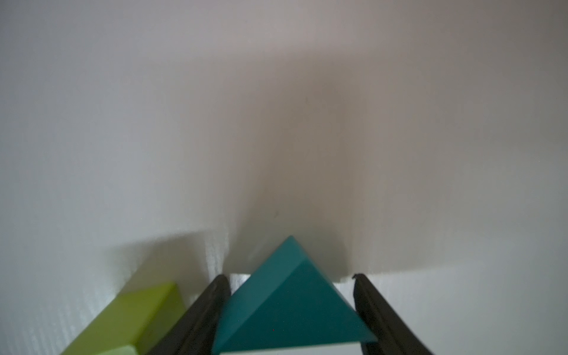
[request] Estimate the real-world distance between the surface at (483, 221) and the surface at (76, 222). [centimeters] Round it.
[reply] 20 cm
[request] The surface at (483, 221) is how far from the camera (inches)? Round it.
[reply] 4 in
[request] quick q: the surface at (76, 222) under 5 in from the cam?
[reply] yep
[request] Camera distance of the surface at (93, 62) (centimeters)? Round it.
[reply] 8 cm
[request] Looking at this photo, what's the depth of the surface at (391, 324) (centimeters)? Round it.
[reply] 7 cm
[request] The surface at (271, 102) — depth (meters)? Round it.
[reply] 0.09 m
